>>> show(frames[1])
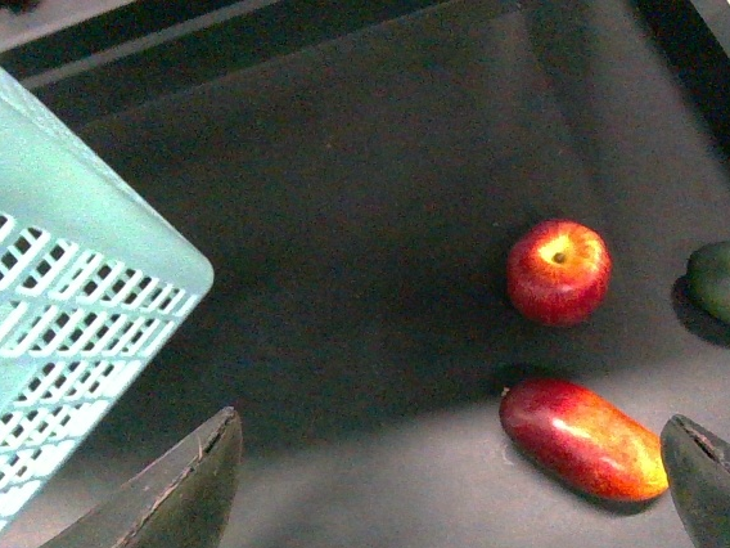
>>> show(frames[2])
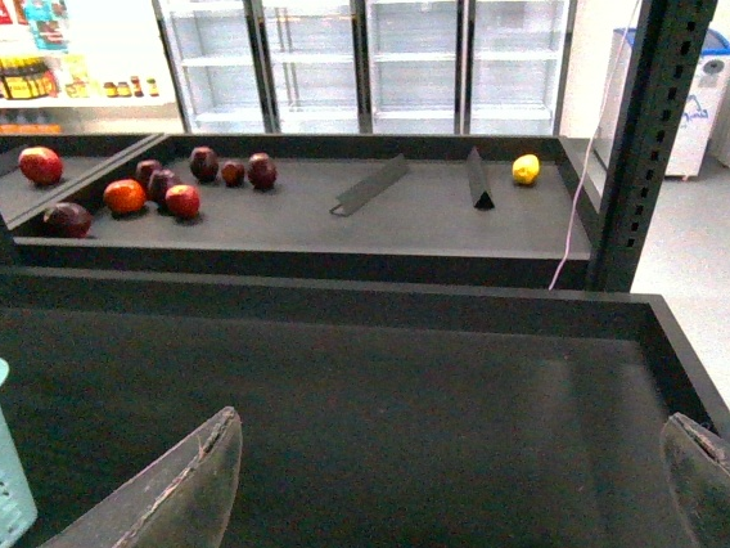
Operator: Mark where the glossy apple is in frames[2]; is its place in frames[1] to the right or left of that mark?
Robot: right
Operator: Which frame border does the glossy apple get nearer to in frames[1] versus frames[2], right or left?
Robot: right
